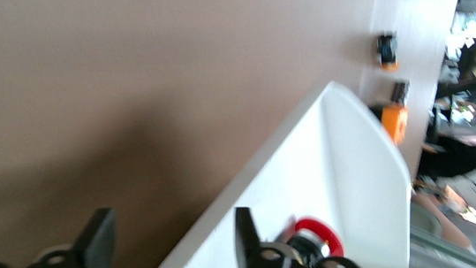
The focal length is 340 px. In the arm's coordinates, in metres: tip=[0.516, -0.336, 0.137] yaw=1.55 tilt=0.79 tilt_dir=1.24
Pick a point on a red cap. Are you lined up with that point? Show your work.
Red cap: pixel (319, 228)
Spot straight below the gripper: (51, 135)
Offset right in the picture ≈ 0.175 m
Offset up in the picture ≈ -0.105 m
Picture right, in the arm's axes = (cos(yaw), sin(yaw)) = (cos(1.55), sin(1.55)) = (0.021, 1.000)
Picture up, in the arm's axes = (-sin(yaw), cos(yaw)) = (-1.000, 0.021)
Move = offset right × picture right + offset up × picture up = 0.175 × (0.021, 1.000) + (-0.105) × (-1.000, 0.021) = (0.109, 0.173) m
New position = tip + move = (0.516, -0.336) + (0.109, 0.173) = (0.625, -0.163) m
Distance to move = √(0.109² + 0.173²) = 0.204 m
Lined up (within 0.02 m)? 0.204 ≥ 0.02, so no
